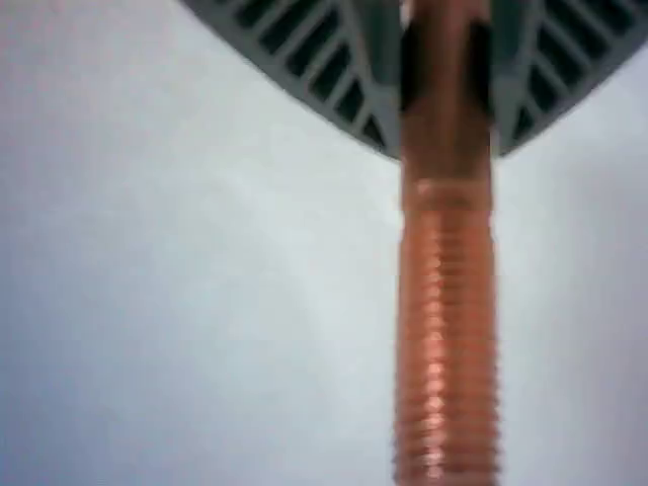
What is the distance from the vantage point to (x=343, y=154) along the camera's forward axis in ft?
0.477

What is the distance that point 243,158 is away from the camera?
0.480 ft

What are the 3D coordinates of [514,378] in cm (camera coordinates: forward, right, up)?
(19.1, 8.3, -5.8)

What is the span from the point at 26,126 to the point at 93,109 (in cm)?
2.2

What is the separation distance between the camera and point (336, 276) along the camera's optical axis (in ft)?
0.551

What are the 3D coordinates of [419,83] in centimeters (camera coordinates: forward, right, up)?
(9.0, 2.1, 3.0)

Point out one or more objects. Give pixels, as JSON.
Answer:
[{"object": "copper bolt", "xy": [446, 305]}]

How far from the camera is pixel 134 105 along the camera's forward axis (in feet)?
0.456

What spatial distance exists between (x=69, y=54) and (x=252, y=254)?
8.2cm

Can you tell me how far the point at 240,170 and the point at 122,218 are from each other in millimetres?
45

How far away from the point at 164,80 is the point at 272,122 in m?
0.033

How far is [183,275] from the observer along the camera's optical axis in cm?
16.7

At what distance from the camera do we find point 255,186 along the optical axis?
0.151 m

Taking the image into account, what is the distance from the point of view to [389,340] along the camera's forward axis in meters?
0.182

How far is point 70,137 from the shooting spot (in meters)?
0.143
